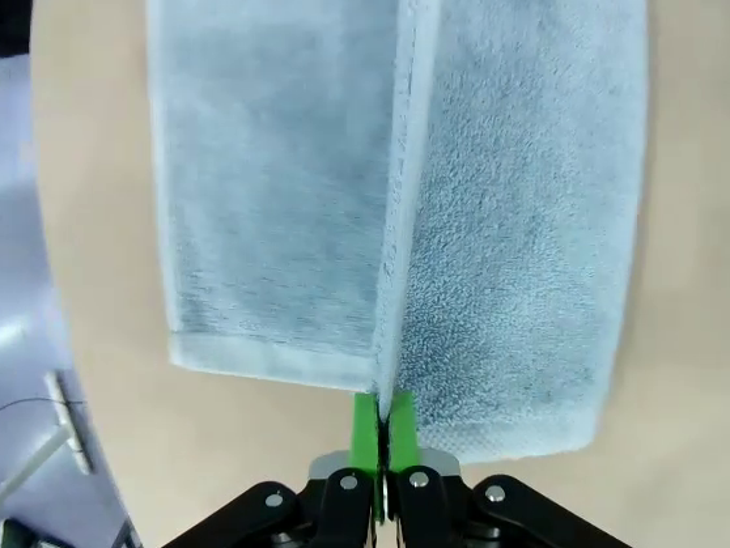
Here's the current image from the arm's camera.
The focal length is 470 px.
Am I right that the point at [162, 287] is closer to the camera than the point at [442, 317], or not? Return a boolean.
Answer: False
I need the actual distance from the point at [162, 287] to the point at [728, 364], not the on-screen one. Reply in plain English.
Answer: Straight-line distance, the point at [162, 287] to the point at [728, 364]: 0.287 m.
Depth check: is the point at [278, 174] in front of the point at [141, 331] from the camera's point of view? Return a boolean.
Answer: True
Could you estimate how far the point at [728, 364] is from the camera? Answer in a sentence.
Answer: The camera is separated from the point at [728, 364] by 0.181 m.
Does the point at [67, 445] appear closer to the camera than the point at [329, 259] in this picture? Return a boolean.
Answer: False
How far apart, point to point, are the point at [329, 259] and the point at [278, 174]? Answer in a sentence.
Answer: Going straight from the point at [329, 259] to the point at [278, 174] covers 0.042 m.
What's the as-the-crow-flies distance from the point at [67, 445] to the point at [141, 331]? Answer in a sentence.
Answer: The distance separating the point at [67, 445] and the point at [141, 331] is roughly 2.008 m.
